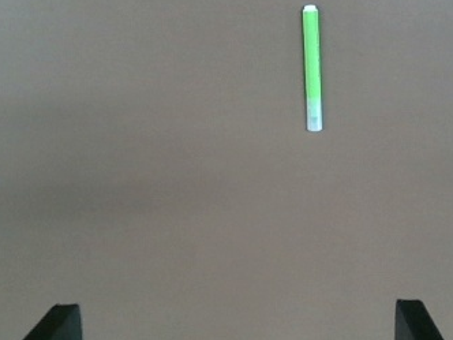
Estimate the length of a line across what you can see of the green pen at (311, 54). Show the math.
Physical size ≈ 13.3 cm
Edges: (310, 4), (314, 130)
Size in pixels = √((314 − 310)² + (130 − 4)²) = 126 px
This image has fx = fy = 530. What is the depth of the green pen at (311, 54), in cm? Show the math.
Distance = focal length × physical size ÷ size in pixels = 530 × 13.3 ÷ 126 = 55.9 cm
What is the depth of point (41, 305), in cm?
60.4
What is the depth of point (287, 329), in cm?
62.1
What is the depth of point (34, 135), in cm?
56.6
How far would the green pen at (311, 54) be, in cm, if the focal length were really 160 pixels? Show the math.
Distance = focal length × physical size ÷ size in pixels = 160 × 13.3 ÷ 126 = 16.9 cm
